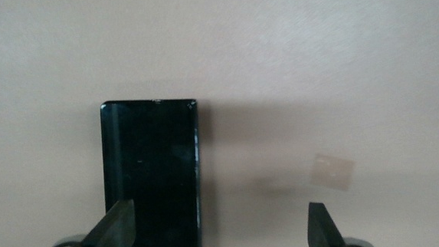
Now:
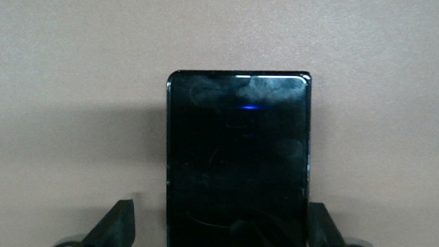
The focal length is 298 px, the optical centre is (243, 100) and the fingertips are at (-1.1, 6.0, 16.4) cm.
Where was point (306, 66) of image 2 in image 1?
[195, 92]
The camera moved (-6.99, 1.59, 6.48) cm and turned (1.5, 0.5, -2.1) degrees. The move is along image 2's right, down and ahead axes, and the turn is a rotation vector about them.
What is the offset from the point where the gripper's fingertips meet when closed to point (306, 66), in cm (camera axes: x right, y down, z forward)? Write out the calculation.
Same point in image 1: (195, 92)
Lens distortion: small
With the camera's turn undone = (195, 92) rotated by (-1.5, -0.5, 2.1) degrees = (193, 98)
Shift in x = 193 − 306 = -113 px
Pixels from centre = 193 − 243 = -50 px
Depth = (focal length × move right − pixels from centre × move ahead) ÷ shift = (298 × (-6.99) − (-50) × 6.48) ÷ (-113) = (-2083.02 − (-324)) ÷ (-113) = -1759.02 ÷ (-113) = 15.6 cm
Right of the camera = (x − centre x) × depth ÷ focal length = (306 − 243) × 15.6 ÷ 298 = 3.3 cm
Down from the camera = (y − centre y) × depth ÷ focal length = (66 − 100) × 15.6 ÷ 298 = -1.8 cm
Offset = (right, down, depth) − fingertips = (3.3, -1.8, 15.6) − (-1.1, 6.0, 16.4) = (4.4, -7.8, -0.8) cm
Between the fingers? no
